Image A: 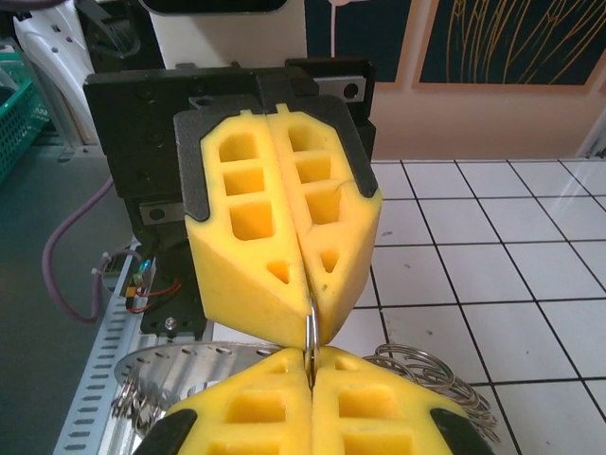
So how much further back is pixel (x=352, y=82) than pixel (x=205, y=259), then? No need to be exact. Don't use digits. Five centimetres
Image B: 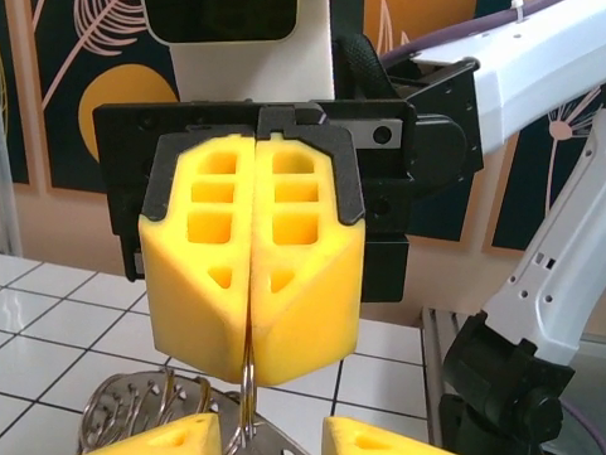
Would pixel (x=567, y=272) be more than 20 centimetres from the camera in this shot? Yes
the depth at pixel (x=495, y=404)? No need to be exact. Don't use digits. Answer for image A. Thirty-eight centimetres
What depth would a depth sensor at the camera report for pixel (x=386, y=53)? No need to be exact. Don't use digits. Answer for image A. Sixty-two centimetres
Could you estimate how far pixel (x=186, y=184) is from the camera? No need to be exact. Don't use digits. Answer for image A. Nine centimetres
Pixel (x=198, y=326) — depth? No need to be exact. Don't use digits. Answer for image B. Ten centimetres
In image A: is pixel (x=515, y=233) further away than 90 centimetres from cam No
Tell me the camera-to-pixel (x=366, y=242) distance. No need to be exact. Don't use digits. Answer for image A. Nine centimetres
